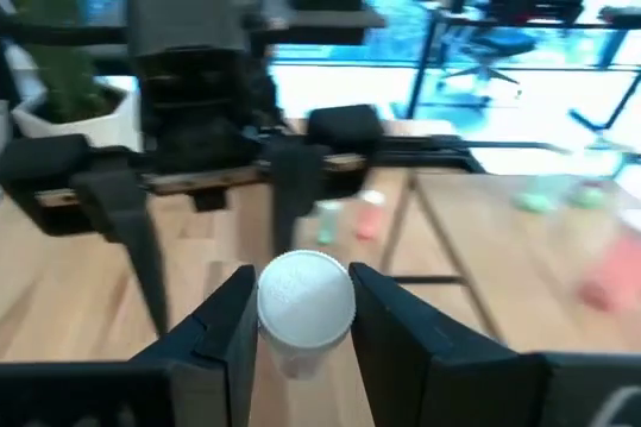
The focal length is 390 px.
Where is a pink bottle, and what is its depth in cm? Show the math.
Position in the image: (375, 214)
Edges: (368, 240), (373, 190)
Apparent size = sqrt((373 - 368)^2 + (240 - 190)^2) = 50 px
Real size ≈ 6.8 cm
Depth = focal length * real size / apparent size = 390 * 6.8 / 50 = 53.0 cm
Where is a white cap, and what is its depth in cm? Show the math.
Position in the image: (306, 293)
Edges: (306, 250), (306, 349)
Apparent size = 349 - 250 = 99 px
Real size ≈ 2.4 cm
Depth = focal length * real size / apparent size = 390 * 2.4 / 99 = 9.5 cm
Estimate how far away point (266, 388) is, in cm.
34.7
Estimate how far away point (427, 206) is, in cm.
32.8
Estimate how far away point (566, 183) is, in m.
0.35
